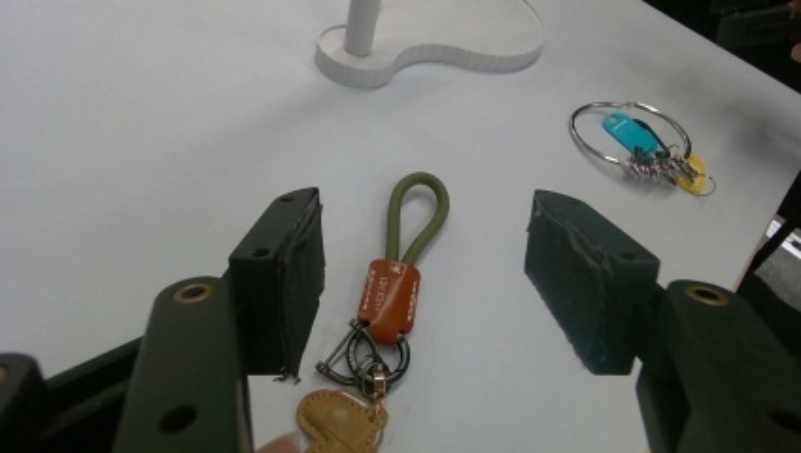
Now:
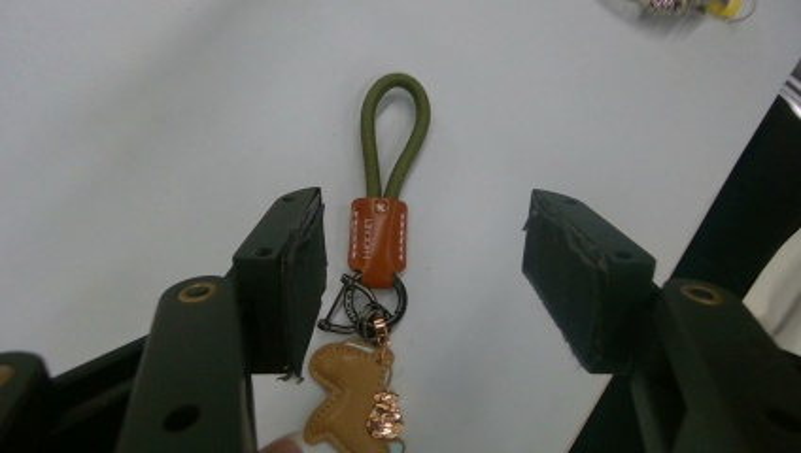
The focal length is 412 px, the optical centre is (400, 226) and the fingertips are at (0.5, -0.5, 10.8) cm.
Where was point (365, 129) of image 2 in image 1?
[392, 208]
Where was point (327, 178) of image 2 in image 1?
[351, 241]
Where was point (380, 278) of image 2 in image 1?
[387, 332]
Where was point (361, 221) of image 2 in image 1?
[377, 279]
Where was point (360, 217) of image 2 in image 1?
[376, 275]
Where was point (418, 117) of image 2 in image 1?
[438, 208]
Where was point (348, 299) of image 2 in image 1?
[351, 348]
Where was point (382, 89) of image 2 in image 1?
[409, 183]
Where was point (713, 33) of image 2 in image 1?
[685, 201]
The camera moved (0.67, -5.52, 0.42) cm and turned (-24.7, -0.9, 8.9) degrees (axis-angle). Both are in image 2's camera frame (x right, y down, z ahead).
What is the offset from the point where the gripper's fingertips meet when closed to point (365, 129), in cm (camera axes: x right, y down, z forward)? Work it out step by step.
Match in image 1: (392, 208)
Lens distortion: small
With the camera's turn undone = (392, 208) rotated by (24.7, 0.9, -8.9) degrees = (380, 16)
Shift in y = 16 − 129 = -113 px
Pixels from centre = 16 − 226 = -210 px
Depth = (focal length × move down − pixels from centre × move ahead) ÷ shift = (412 × (-5.52) − (-210) × 0.42) ÷ (-113) = (-2274.24 − (-88.2)) ÷ (-113) = -2186.04 ÷ (-113) = 19.3 cm
Right of the camera = (x − centre x) × depth ÷ focal length = (365 − 400) × 19.3 ÷ 412 = -1.6 cm
Down from the camera = (y − centre y) × depth ÷ focal length = (129 − 226) × 19.3 ÷ 412 = -4.5 cm
Offset = (right, down, depth) − fingertips = (-1.6, -4.5, 19.3) − (0.5, -0.5, 10.8) = (-2.1, -4.0, 8.5) cm
Would the fingertips close on that exact spot? no
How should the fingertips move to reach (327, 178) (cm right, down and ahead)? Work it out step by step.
Match in image 1: (351, 241)
Lens distortion: small
With the camera's turn undone = (351, 241) rotated by (24.7, 0.9, -8.9) degrees = (343, 63)
Shift in y = 63 − 178 = -115 px
Pixels from centre = 63 − 226 = -163 px
Depth = (focal length × move down − pixels from centre × move ahead) ÷ shift = (412 × (-5.52) − (-163) × 0.42) ÷ (-115) = (-2274.24 − (-68.46)) ÷ (-115) = -2205.78 ÷ (-115) = 19.2 cm
Right of the camera = (x − centre x) × depth ÷ focal length = (327 − 400) × 19.2 ÷ 412 = -3.4 cm
Down from the camera = (y − centre y) × depth ÷ focal length = (178 − 226) × 19.2 ÷ 412 = -2.2 cm
Offset = (right, down, depth) − fingertips = (-3.4, -2.2, 19.2) − (0.5, -0.5, 10.8) = (-3.9, -1.7, 8.4) cm
Would the fingertips close on that exact spot? no
